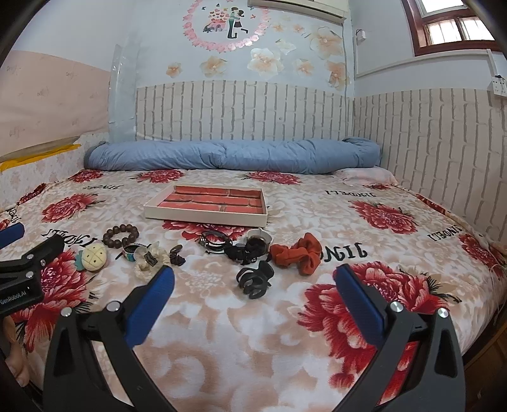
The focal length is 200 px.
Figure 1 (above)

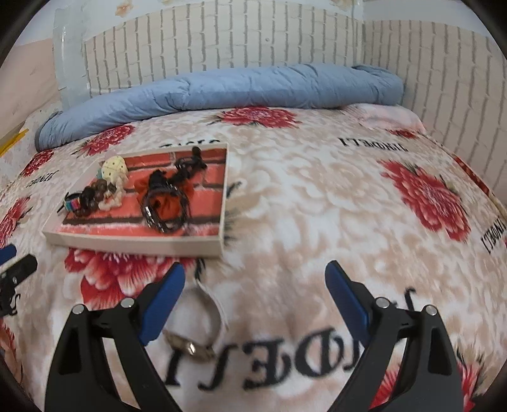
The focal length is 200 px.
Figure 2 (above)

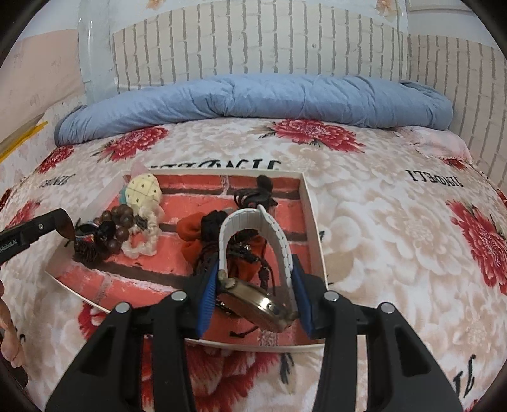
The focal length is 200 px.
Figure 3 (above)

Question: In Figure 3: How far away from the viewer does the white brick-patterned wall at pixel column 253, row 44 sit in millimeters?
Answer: 758

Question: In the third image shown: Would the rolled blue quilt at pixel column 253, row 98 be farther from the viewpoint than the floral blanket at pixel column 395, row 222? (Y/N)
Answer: Y.

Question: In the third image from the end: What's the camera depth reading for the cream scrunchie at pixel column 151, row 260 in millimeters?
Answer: 298

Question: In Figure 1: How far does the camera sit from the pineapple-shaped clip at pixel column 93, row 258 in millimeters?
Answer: 250

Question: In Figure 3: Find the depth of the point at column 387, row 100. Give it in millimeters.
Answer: 521

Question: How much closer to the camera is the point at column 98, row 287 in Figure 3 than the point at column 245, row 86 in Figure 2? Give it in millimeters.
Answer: 494

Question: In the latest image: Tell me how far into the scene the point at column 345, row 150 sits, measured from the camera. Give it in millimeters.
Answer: 422

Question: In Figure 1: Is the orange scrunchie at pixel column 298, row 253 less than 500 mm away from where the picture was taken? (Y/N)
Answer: Y.

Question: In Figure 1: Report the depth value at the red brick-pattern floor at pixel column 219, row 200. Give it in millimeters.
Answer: 642

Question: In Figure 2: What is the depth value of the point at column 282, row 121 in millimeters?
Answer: 558

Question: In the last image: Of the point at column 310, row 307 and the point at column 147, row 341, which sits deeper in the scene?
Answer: point at column 147, row 341

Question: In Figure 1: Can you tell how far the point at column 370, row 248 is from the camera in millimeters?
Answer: 400

